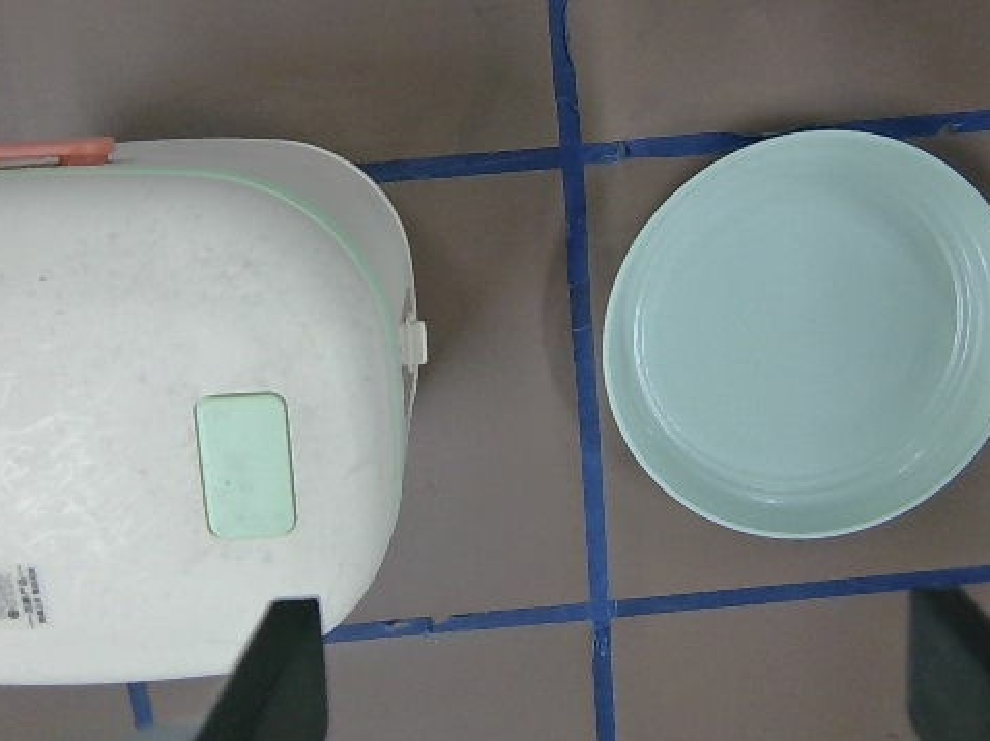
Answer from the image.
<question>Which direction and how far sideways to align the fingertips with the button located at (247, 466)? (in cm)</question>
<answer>left 9.8</answer>
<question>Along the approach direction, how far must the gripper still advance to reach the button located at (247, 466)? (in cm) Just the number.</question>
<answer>12.0</answer>
